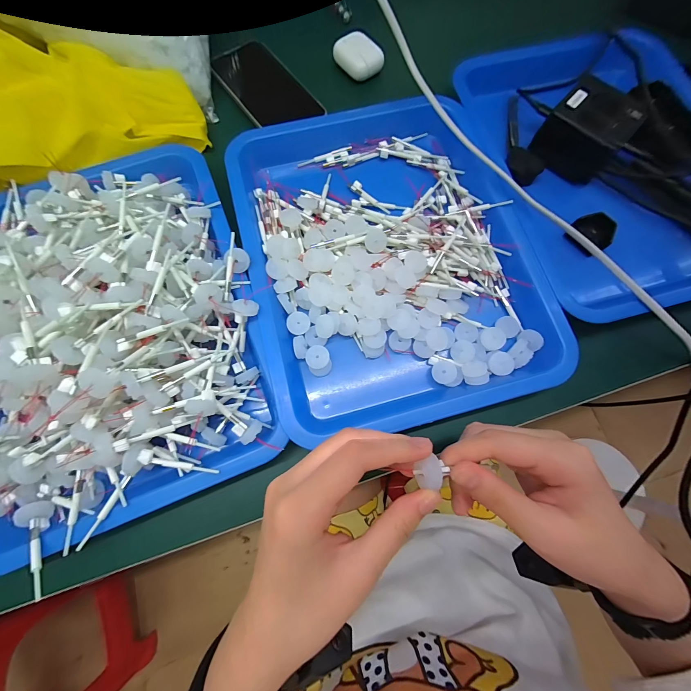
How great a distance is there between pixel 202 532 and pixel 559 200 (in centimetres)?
51.7

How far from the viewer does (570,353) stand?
25.7 centimetres

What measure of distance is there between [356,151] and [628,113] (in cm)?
27.1

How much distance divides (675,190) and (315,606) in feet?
1.616

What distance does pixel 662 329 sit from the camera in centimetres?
27.4

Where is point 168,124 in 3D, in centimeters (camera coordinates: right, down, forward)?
(-19.1, -23.9, 32.8)

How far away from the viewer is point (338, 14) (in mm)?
399

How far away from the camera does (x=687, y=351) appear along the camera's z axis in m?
0.277

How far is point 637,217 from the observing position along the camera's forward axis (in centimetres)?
33.2

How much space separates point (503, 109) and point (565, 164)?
0.101 meters

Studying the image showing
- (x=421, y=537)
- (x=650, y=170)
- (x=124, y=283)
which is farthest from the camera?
(x=421, y=537)

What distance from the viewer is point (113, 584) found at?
2.469 ft

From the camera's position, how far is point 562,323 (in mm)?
266

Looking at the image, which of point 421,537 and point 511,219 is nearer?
point 511,219

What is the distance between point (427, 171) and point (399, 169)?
0.031 m

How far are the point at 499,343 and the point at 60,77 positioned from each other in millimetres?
486

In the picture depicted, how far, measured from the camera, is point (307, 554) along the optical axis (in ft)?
0.453

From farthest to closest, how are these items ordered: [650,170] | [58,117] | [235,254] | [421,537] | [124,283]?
[421,537]
[650,170]
[58,117]
[235,254]
[124,283]

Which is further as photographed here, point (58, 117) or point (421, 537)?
point (421, 537)

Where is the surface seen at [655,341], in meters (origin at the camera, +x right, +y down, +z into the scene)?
(0.295, -0.004, 0.288)

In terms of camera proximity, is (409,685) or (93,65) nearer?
(409,685)

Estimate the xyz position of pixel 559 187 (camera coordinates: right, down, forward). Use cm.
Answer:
(24.0, -17.7, 34.0)

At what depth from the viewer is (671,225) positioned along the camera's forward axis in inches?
12.57
